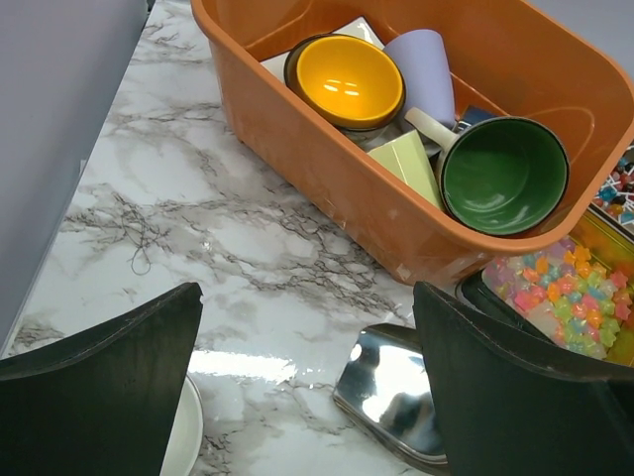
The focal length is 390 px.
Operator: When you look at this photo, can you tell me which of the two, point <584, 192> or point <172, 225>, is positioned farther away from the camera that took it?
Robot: point <172, 225>
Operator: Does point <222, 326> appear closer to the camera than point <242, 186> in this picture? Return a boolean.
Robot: true
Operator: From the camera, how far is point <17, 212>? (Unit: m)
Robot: 0.375
